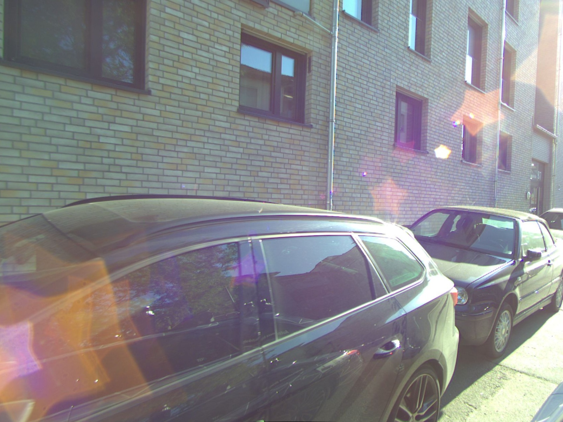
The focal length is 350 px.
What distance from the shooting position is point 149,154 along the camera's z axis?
4462mm

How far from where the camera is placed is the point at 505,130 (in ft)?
38.2

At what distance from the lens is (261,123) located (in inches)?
213

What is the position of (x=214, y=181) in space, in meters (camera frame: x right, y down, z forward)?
(-0.94, -0.41, 4.97)

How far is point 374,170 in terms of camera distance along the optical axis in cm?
704

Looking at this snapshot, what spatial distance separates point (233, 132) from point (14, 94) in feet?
8.19

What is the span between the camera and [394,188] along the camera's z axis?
7.50 metres

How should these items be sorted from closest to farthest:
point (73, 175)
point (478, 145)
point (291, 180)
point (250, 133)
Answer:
point (73, 175) → point (250, 133) → point (291, 180) → point (478, 145)

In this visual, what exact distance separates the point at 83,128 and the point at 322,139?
3666 millimetres

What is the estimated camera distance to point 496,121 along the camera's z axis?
10.9 meters

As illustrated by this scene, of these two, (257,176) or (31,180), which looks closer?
(31,180)

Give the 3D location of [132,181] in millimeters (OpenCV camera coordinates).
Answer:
(-1826, -352, 4345)

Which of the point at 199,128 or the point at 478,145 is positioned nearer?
the point at 199,128

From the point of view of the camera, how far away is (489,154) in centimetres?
1063

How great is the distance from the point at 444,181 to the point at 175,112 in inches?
278

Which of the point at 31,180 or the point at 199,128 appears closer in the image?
the point at 31,180

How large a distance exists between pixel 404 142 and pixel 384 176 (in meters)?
1.34

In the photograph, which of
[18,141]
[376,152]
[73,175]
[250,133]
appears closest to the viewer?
[18,141]

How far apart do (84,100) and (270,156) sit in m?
2.56

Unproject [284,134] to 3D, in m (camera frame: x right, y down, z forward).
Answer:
(0.06, -1.20, 5.68)

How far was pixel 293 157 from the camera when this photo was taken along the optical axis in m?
5.78

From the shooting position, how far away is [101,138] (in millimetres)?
4122

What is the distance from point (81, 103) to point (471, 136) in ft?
34.6
